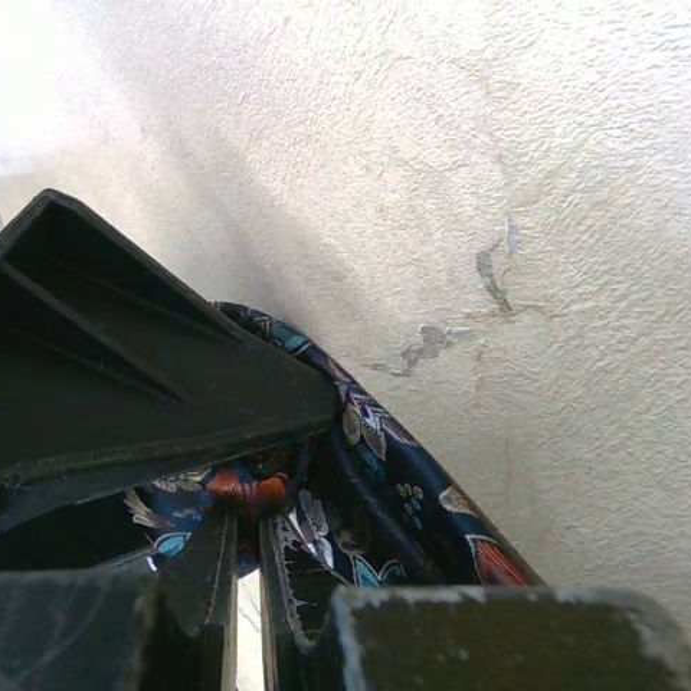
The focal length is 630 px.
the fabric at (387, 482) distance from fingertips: 3.3 cm
